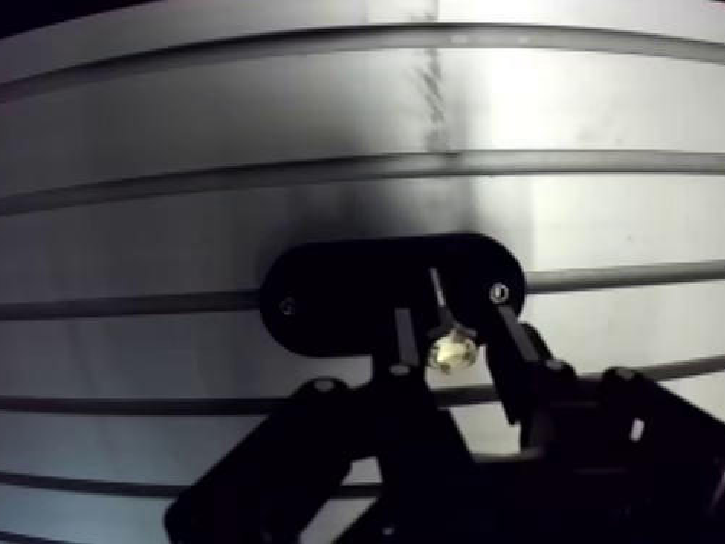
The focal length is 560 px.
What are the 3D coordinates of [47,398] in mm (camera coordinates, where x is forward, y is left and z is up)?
(237, 156, -62)

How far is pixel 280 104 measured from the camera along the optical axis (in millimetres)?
201

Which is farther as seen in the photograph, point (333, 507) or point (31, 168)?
point (333, 507)

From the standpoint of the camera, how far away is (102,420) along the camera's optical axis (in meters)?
0.239

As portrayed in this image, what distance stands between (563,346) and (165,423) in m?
0.183

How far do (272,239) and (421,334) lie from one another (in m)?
0.070

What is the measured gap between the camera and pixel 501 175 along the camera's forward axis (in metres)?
0.210

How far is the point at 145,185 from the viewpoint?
8.38 inches

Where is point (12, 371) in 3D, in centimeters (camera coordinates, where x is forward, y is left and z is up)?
(23.2, 17.3, -4.9)

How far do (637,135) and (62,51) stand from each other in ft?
0.783

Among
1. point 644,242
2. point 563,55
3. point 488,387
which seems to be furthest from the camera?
point 488,387

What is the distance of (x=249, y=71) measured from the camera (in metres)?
0.197

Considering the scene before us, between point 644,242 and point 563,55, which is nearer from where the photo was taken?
point 563,55

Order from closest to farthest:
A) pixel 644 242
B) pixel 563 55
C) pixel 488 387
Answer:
pixel 563 55
pixel 644 242
pixel 488 387

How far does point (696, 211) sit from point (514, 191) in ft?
0.293

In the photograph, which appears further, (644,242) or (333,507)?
(333,507)

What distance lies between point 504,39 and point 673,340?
0.514 feet

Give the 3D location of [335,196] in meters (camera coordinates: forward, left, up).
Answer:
(0.212, 0.010, 0.029)

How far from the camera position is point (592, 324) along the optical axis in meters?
0.228

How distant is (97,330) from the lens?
226 mm

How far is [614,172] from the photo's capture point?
21.0 cm

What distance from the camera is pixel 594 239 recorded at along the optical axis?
21.7 centimetres

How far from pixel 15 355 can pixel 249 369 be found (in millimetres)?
120
